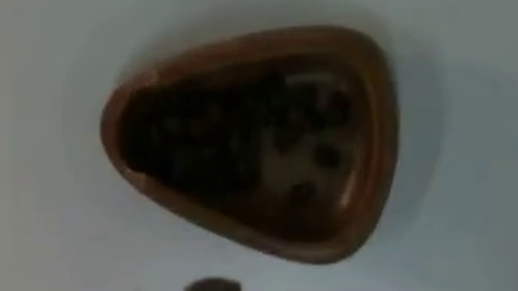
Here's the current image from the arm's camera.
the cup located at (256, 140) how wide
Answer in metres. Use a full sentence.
Measured across, the cup located at (256, 140) comes to 0.093 m.
